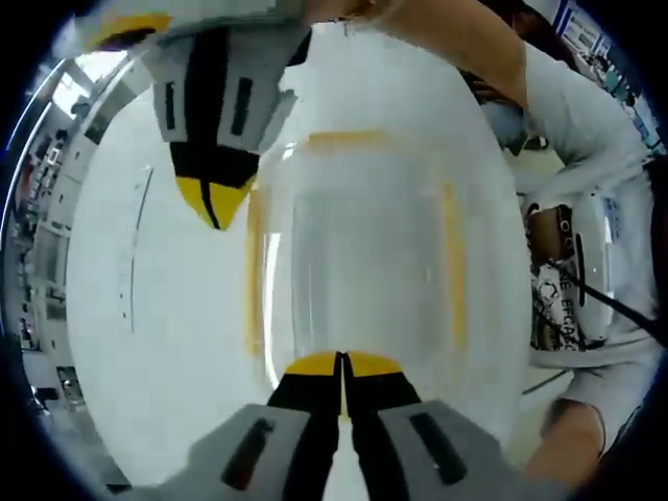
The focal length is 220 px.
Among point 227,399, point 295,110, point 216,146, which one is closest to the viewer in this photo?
point 216,146

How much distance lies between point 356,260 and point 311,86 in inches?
10.34

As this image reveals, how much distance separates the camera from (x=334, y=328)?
7.58 inches

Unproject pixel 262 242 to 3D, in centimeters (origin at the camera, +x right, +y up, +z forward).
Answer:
(-7.7, 0.7, 21.5)

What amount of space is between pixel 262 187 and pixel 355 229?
0.113m

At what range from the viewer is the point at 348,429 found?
0.171 meters

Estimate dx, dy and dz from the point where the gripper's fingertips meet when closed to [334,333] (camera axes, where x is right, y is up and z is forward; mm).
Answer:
(-1, -26, 67)

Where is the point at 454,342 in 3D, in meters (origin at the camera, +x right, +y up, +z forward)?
(0.112, -0.090, 0.178)

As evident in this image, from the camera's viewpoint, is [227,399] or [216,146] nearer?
[216,146]

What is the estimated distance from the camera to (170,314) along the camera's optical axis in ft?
0.688

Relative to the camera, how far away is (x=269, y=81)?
0.063m

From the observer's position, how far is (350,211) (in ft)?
0.698

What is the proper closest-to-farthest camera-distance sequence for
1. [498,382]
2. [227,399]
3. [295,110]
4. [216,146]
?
[216,146] < [498,382] < [227,399] < [295,110]

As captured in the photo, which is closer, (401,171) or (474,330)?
(474,330)

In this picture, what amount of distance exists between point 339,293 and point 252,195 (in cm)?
14.2

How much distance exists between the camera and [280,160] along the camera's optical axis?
0.233 meters

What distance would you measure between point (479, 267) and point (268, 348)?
225 millimetres

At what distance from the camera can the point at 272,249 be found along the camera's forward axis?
0.697 feet

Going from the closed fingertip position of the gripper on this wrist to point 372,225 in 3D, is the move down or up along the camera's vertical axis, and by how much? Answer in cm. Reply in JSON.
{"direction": "up", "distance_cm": 7.3}

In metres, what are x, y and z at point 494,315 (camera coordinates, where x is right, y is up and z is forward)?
(0.160, -0.068, 0.178)

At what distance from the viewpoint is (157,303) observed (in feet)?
0.705

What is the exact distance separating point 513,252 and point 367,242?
0.167 m

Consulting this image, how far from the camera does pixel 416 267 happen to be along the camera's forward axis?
0.196m

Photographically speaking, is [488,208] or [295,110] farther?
[295,110]

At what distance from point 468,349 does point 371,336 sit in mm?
102

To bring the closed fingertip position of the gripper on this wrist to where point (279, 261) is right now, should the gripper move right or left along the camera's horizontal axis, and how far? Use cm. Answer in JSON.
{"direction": "left", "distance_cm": 5.5}

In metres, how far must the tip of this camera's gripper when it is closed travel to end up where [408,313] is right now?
0.093
